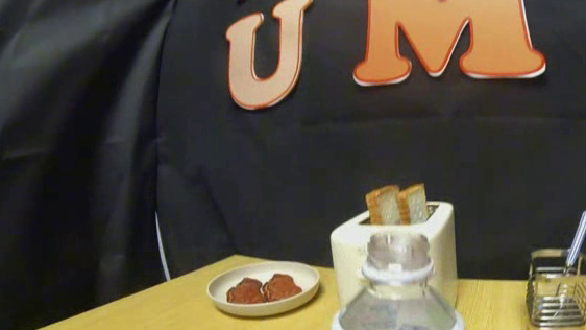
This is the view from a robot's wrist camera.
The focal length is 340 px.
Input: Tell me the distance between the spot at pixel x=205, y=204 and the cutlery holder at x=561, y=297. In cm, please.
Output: 86.5
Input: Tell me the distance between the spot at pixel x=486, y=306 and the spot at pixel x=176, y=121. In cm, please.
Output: 98.9
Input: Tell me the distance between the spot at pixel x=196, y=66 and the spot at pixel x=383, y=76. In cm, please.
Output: 62.6
